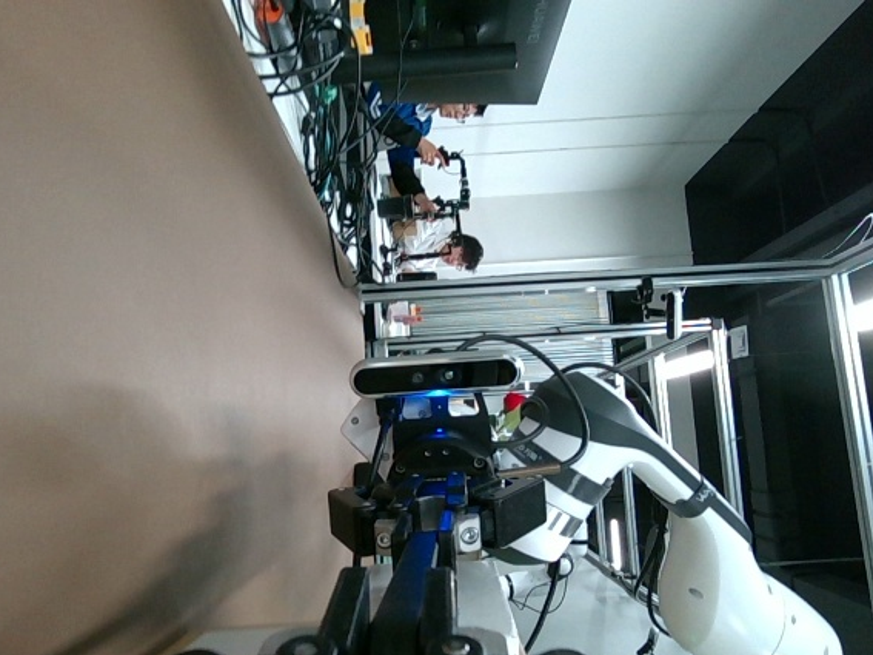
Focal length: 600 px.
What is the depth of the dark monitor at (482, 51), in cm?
99.9
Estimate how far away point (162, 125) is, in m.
0.397
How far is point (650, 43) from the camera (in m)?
3.387
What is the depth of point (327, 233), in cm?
103.2
